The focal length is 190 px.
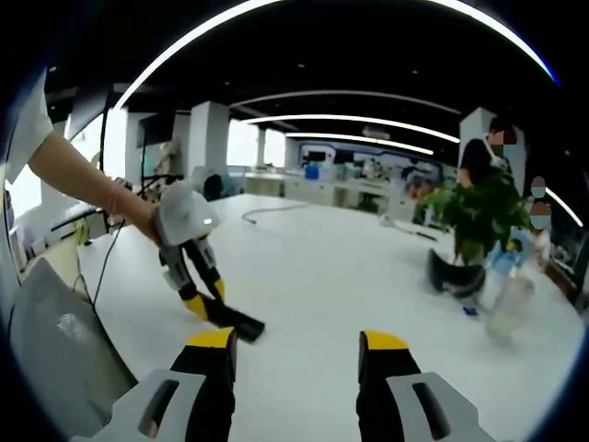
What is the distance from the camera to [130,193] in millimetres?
202

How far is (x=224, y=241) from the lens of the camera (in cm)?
56.0

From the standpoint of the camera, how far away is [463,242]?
0.370 meters

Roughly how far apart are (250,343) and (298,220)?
2.057ft

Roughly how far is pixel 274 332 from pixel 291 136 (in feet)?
18.677

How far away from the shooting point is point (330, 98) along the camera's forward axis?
10.913ft

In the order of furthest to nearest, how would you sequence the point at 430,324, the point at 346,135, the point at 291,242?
the point at 346,135 > the point at 291,242 > the point at 430,324

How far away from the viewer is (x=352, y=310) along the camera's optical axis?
0.325m

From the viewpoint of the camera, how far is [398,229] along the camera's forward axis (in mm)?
833

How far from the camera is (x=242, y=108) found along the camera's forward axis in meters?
3.879

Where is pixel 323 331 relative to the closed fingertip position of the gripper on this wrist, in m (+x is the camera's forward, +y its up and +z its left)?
(0.150, -0.091, -0.032)

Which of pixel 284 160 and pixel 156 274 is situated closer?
pixel 156 274

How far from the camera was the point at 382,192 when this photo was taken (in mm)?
2537

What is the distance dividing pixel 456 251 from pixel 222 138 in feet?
14.346

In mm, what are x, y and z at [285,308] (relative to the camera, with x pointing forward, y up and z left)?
(321, -124, 17)

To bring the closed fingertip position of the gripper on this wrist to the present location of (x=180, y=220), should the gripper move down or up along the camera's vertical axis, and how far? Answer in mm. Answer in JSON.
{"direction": "up", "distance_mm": 75}

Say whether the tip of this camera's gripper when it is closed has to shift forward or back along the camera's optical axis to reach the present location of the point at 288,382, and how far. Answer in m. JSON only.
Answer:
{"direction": "forward", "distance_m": 0.061}

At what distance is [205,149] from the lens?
10.877 ft

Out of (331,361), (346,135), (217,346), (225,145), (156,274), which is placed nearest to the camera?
(217,346)

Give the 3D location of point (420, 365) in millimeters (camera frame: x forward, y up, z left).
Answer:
(197, -188, -183)

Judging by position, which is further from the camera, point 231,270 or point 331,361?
point 231,270

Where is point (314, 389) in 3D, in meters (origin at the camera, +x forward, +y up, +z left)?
(0.181, -0.183, -0.022)

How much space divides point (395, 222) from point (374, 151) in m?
4.856

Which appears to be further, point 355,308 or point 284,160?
point 284,160

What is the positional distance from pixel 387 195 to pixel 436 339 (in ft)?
8.436

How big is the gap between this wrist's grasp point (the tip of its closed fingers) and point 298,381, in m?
0.138

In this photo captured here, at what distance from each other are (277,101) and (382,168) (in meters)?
3.193
